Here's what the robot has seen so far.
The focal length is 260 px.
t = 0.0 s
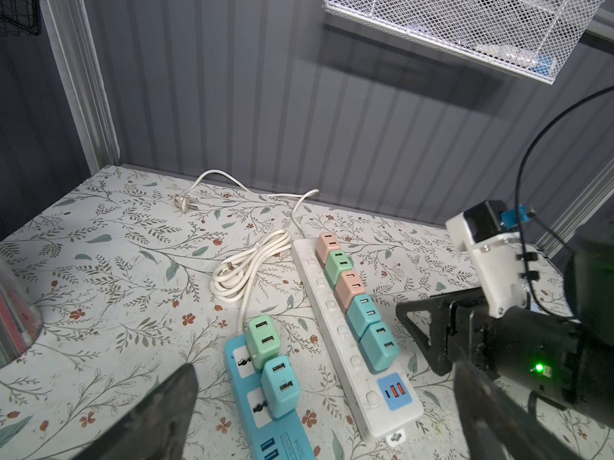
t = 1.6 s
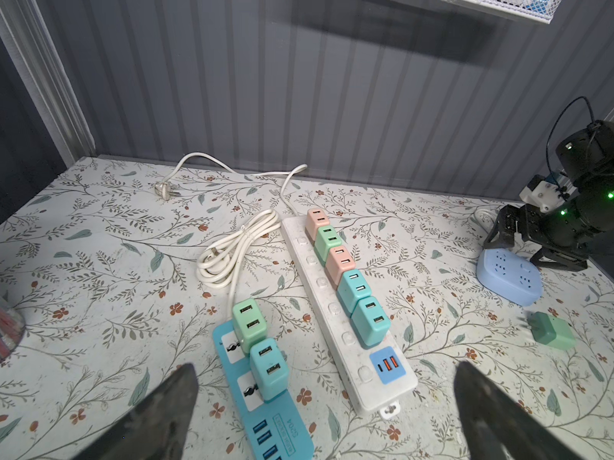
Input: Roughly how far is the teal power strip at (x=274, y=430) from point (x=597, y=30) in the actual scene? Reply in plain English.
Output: Around 835 millimeters, point to point.
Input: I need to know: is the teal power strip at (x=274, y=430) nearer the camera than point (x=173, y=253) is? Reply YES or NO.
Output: YES
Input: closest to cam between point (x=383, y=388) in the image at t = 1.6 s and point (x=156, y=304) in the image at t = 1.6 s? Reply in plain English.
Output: It's point (x=383, y=388) in the image at t = 1.6 s.
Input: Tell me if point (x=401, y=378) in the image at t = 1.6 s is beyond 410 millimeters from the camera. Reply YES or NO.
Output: NO
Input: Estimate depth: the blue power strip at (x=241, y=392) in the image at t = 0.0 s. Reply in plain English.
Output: The camera is 282 millimeters from the blue power strip at (x=241, y=392) in the image at t = 0.0 s.
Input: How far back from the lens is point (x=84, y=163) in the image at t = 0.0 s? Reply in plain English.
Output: That's 591 millimeters.
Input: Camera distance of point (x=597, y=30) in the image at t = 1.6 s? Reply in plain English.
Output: 464 millimeters or so.
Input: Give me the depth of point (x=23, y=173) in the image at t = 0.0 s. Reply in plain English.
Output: About 468 millimeters.
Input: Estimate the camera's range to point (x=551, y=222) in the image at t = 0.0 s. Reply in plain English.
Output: Close to 701 millimeters.
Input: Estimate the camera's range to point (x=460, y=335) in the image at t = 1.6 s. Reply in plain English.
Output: Its depth is about 372 millimeters.
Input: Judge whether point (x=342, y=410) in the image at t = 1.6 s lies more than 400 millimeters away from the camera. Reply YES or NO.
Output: NO
